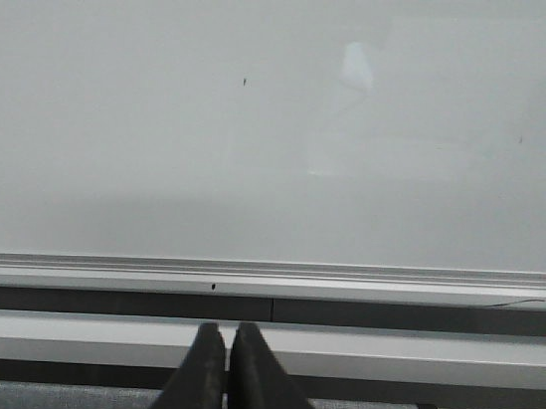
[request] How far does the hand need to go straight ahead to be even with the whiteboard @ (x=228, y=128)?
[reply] 11 centimeters
